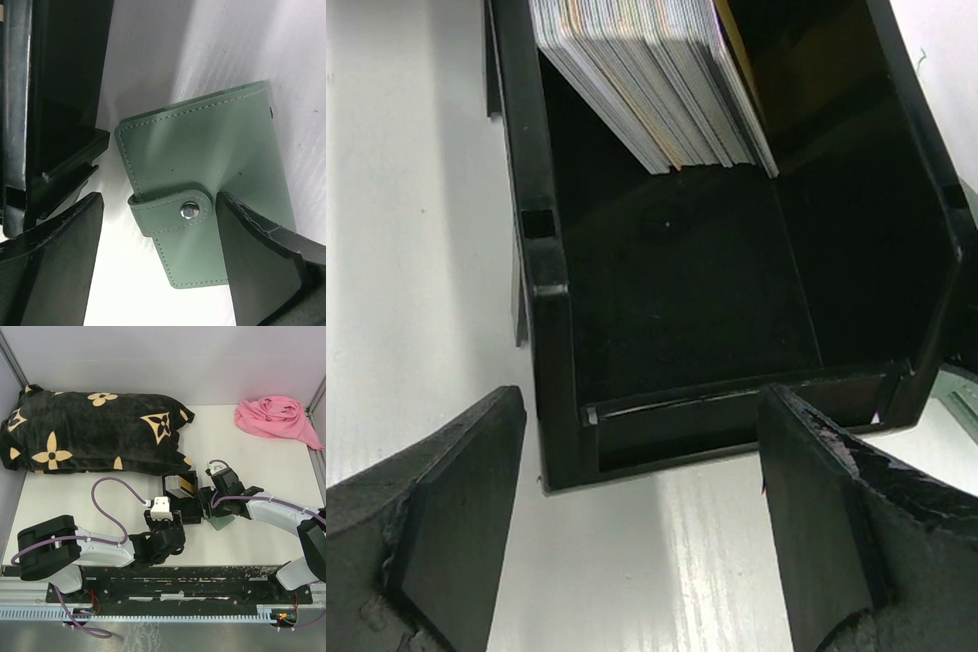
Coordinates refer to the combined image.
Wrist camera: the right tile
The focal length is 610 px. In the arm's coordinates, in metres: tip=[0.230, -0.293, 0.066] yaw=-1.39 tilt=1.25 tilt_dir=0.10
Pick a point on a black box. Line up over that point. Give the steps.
Black box: at (548, 265)
Where the gripper would land: (631, 407)
Offset right in the picture ~ -0.025 m
Offset up in the picture ~ 0.025 m
Picture right, in the arm's axes = (cos(yaw), sin(yaw)) = (cos(-1.39), sin(-1.39)) = (0.180, -0.984)
Picture up, in the arm's axes = (-sin(yaw), cos(yaw)) = (0.984, 0.180)
Move = offset right * picture right + offset up * picture up = -0.025 * (0.180, -0.984) + 0.025 * (0.984, 0.180) = (0.020, 0.029) m
Goal = tip + move = (0.230, -0.293) + (0.020, 0.029) = (0.250, -0.264) m
Length of the move = sqrt(0.020**2 + 0.029**2) = 0.035 m
Lined up before the move (within 0.02 m)? 0.035 >= 0.02, so no
